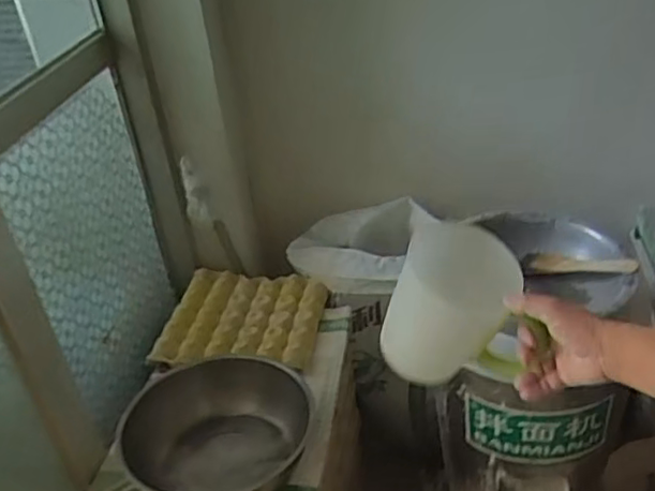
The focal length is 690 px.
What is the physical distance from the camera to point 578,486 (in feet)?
3.630

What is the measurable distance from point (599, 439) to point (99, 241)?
0.905 m

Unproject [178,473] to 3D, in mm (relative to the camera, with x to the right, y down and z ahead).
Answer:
(-227, 349, 1058)

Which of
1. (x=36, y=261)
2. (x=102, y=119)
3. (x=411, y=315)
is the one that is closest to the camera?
(x=411, y=315)

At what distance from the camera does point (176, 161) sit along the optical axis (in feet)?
4.682

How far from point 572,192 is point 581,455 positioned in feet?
2.122

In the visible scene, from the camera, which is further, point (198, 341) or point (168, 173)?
point (168, 173)

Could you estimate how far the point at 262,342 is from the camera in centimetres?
124.5

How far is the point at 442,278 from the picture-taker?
0.712m

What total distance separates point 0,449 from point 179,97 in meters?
0.928

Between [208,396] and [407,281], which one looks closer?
[407,281]

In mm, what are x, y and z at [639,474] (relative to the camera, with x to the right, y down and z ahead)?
(697, 512, 1487)

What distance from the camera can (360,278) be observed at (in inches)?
53.56

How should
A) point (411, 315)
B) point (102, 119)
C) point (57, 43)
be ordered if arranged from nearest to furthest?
point (411, 315) < point (102, 119) < point (57, 43)

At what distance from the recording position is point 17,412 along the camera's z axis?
0.979 metres

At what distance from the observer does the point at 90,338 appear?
1201 mm

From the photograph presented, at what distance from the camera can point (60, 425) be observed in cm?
107.5

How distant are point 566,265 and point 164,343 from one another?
28.60 inches

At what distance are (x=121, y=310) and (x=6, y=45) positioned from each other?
2.028 feet

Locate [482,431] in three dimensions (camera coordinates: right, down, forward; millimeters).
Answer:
(249, 298, 1079)

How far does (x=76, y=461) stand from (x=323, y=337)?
1.517 feet

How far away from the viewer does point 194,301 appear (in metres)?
1.322

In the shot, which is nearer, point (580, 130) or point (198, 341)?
point (198, 341)
